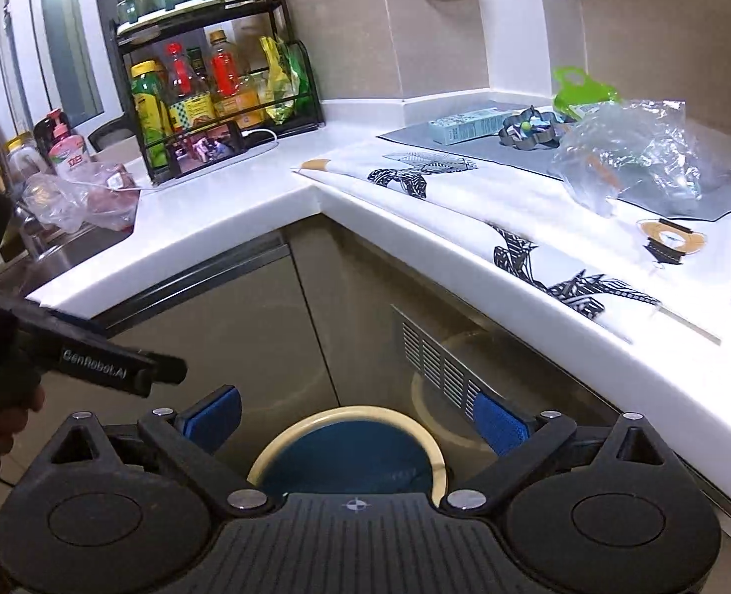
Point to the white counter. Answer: (242, 203)
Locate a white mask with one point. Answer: I'd need a view that shows the white mask, and this one doesn't.
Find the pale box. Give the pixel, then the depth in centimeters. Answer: (470, 125), 45.2 cm
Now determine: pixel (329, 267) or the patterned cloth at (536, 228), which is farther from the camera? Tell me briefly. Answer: Pixel (329, 267) is more distant.
